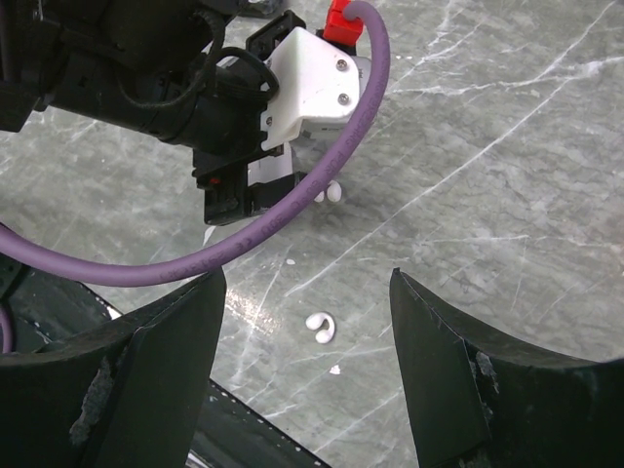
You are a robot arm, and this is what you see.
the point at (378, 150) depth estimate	367 mm
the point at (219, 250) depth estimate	135 mm
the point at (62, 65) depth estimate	176 mm
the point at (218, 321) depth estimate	141 mm
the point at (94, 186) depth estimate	406 mm
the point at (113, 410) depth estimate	71 mm
